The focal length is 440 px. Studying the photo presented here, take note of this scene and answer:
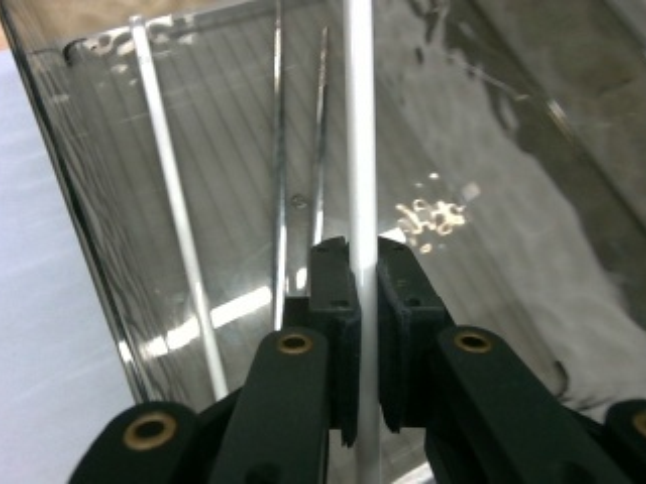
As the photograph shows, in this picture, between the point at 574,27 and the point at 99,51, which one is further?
the point at 99,51

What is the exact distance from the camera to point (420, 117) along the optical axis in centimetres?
21.8

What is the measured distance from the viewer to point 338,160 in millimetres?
216

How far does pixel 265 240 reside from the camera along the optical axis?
19.6 cm

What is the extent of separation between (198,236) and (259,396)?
0.143 m

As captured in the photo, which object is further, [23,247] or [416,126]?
[416,126]

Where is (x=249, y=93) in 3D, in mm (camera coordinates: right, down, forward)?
(-38, -76, 224)

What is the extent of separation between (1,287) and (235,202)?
101 millimetres

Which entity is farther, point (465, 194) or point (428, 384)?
point (465, 194)

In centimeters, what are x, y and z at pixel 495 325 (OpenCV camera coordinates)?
(7.7, 3.8, 19.6)

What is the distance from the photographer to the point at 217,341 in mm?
177

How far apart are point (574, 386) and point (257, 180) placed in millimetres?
170

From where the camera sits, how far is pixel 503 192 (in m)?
0.186

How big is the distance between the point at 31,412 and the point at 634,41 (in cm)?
38.3

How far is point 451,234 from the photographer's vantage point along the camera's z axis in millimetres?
210

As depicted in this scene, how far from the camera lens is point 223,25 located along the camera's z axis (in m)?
0.238

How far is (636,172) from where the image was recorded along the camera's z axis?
0.184 meters
